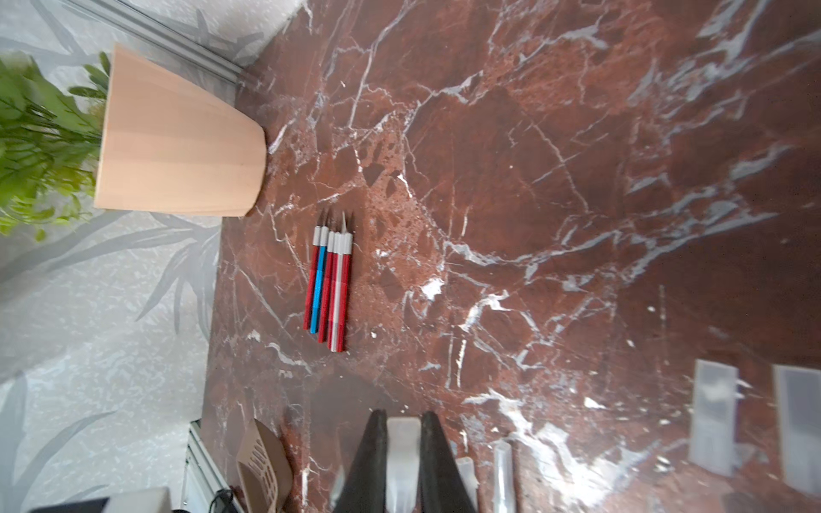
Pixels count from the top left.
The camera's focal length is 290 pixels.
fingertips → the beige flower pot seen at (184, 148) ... 433 millimeters.
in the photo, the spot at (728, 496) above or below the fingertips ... Below.
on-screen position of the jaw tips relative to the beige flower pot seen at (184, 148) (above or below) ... Below.
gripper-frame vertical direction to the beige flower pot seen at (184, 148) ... Up.
